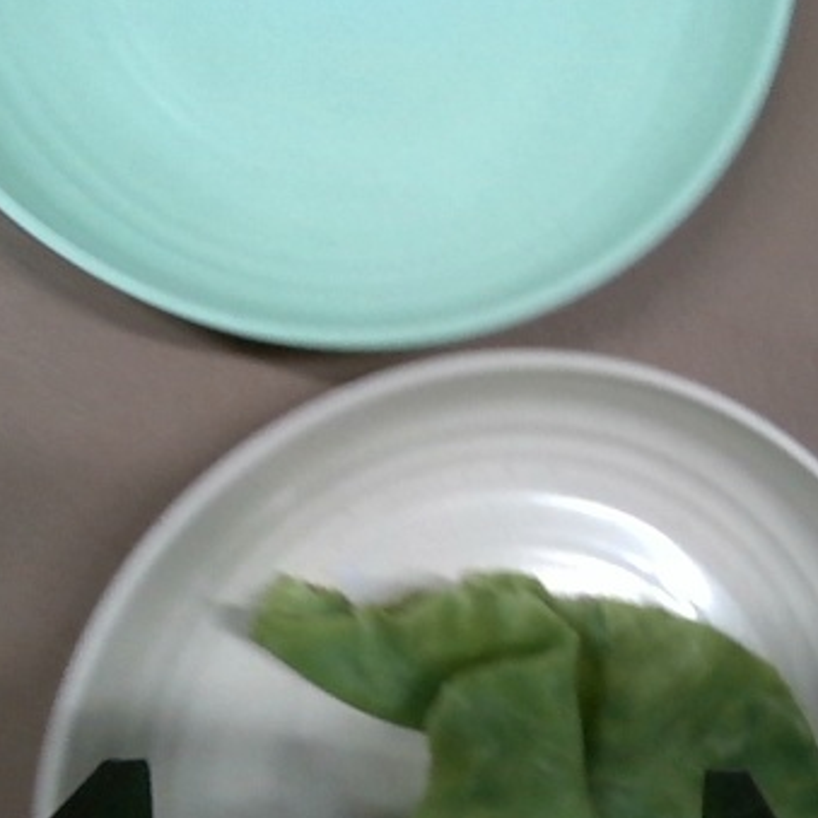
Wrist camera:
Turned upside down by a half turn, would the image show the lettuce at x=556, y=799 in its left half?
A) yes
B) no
A
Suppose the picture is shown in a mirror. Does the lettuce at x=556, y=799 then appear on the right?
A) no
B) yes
A
